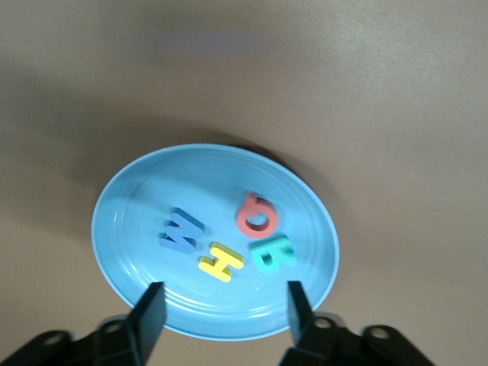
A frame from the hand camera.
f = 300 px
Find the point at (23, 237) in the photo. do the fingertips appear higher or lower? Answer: lower
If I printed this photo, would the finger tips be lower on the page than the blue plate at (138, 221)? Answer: yes
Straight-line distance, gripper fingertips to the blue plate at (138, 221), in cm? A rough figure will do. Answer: 12 cm
